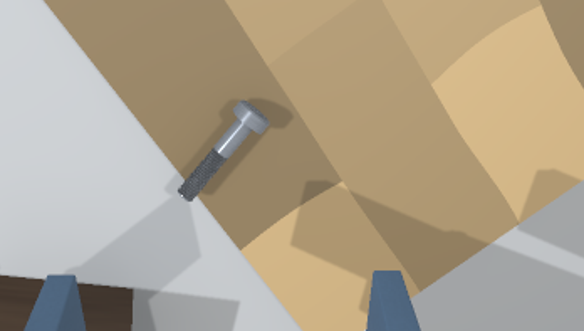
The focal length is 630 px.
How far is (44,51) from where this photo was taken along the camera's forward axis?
0.584ft

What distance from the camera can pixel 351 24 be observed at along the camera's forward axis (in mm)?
194

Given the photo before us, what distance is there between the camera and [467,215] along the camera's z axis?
231 millimetres

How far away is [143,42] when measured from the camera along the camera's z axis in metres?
0.182

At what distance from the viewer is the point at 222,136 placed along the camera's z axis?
193 millimetres
